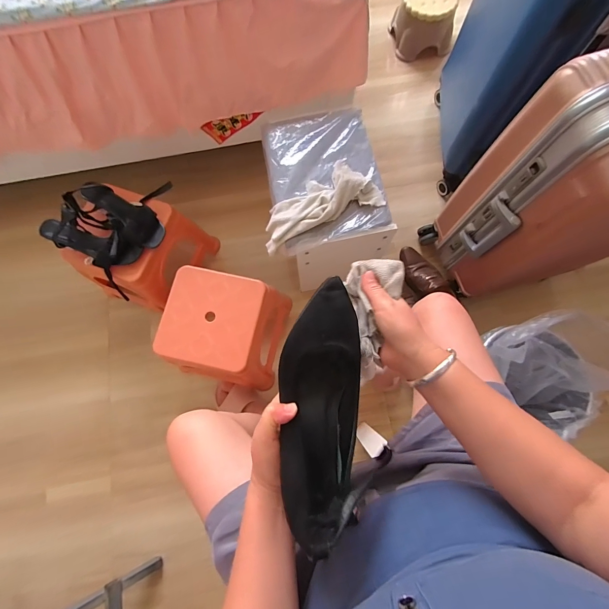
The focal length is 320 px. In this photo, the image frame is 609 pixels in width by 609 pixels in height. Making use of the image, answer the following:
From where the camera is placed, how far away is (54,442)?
1.18 metres

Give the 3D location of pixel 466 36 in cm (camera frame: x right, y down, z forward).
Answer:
(46.9, -77.5, 91.8)

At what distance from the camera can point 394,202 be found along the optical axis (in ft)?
4.08

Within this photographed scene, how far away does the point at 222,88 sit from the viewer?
0.81 m

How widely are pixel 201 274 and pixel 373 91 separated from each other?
1.21 metres

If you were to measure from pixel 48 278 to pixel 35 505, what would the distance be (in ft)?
2.82

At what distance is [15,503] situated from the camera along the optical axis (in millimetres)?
1061

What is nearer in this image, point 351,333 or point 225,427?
point 351,333

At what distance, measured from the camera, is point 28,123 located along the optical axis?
800 millimetres

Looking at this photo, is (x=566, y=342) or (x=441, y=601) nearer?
(x=441, y=601)

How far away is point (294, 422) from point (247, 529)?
0.11 meters

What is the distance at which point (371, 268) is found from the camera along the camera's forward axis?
37.7 cm

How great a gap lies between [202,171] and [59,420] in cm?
108.1

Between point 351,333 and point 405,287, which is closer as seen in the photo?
point 351,333

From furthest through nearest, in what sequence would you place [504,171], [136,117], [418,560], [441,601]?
1. [136,117]
2. [504,171]
3. [418,560]
4. [441,601]

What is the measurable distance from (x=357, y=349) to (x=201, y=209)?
3.280 feet

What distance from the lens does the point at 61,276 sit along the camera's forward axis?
138.7 centimetres

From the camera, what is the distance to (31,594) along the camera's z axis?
104.4 centimetres

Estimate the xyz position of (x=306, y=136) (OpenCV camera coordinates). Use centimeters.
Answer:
(0.4, -38.3, 72.5)

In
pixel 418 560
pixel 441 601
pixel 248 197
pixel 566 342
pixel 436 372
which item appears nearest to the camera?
pixel 441 601

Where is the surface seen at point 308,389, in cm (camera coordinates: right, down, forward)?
(0.4, 8.7, 32.4)

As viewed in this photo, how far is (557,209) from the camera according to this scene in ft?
1.75

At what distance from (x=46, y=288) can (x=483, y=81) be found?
1.69 m
